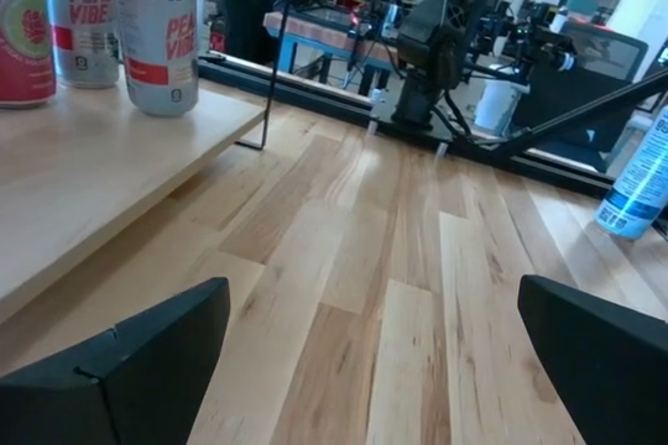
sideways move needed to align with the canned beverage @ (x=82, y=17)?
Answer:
Left by 8.6 in.
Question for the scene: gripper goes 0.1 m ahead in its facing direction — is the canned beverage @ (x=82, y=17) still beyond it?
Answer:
Yes.
